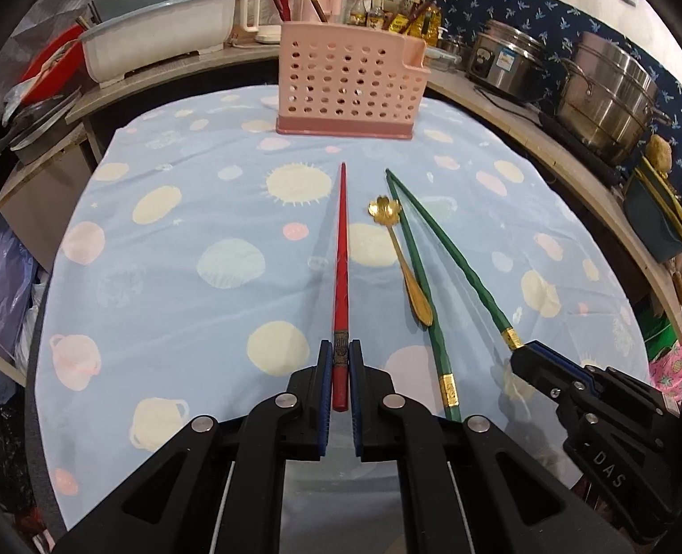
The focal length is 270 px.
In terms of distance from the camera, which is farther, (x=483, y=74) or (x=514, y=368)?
(x=483, y=74)

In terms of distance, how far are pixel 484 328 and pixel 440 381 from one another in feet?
0.19

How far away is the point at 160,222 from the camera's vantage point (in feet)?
0.65

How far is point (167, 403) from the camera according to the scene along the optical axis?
121 mm

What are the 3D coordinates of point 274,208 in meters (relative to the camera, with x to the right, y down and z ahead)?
(-0.056, -0.057, 0.220)

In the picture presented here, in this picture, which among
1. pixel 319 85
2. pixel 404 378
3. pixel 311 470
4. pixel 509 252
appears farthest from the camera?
pixel 319 85

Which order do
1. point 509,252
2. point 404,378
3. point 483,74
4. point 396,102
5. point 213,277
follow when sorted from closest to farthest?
point 404,378 < point 213,277 < point 509,252 < point 396,102 < point 483,74

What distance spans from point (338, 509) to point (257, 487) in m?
0.10

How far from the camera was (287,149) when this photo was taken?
0.28m

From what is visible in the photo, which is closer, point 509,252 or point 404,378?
point 404,378

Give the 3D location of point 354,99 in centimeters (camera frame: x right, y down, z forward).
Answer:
(1.6, -21.4, 28.1)

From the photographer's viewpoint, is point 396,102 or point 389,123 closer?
point 396,102

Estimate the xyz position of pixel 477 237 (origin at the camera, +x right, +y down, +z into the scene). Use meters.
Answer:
(0.129, -0.037, 0.235)

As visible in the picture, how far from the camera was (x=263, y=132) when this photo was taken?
0.30m

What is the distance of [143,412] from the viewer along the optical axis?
0.11m

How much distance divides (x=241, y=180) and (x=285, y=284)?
5.03 inches

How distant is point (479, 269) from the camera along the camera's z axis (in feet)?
0.69

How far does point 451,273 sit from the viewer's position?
8.02 inches

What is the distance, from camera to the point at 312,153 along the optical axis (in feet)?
0.92

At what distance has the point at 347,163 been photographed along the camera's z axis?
27.7cm

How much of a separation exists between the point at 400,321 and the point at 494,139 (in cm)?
47.3

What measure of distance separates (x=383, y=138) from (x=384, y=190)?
0.406 ft

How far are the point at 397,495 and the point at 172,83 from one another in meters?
0.74
